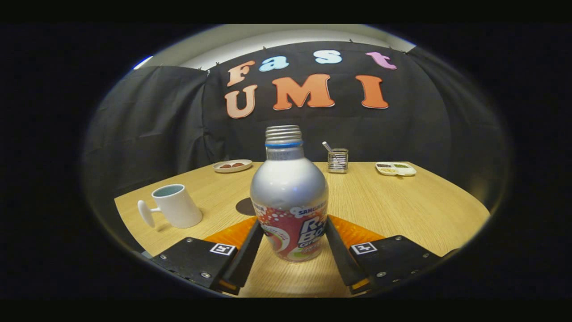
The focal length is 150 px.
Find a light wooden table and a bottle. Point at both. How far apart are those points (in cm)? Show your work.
Light wooden table: at (402, 206), depth: about 25.9 cm
Bottle: at (289, 197), depth: about 9.8 cm
Difference across the image: about 27.9 cm
Depth difference = 25.9 - 9.8 = 16.1 cm
Total distance = sqrt(difference across the image^2 + depth difference^2) = sqrt(27.9^2 + 16.1^2) = 32.2 cm
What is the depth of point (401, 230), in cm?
18.5
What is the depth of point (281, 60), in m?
0.798
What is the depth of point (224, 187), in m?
0.467
